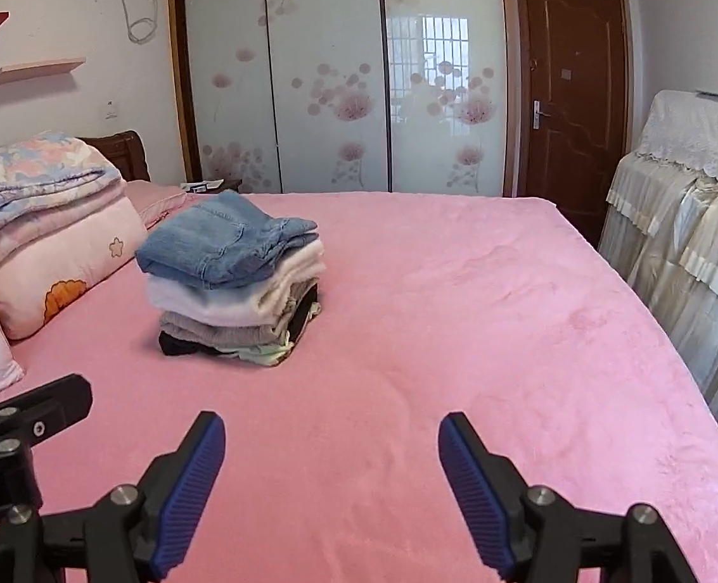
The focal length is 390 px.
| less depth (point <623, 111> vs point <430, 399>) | point <430, 399> |
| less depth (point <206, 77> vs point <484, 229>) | point <484, 229> |
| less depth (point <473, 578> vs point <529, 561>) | point <529, 561> |
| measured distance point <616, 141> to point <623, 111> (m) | 0.26 |
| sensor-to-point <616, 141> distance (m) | 2.32 |
